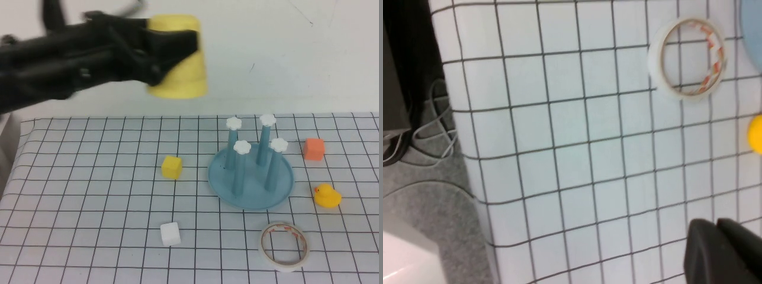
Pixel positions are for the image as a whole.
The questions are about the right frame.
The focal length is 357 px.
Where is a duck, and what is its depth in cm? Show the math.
Pixel: (756, 132)
Edges: (754, 117), (754, 151)
Span in the image = 151 - 117 = 34 px
True span ≈ 4.4 cm
Depth = focal length * true span / span in the image = 357 * 4.4 / 34 = 46.2 cm
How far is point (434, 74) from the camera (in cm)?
116.9
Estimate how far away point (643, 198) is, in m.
0.428
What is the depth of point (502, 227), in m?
0.382
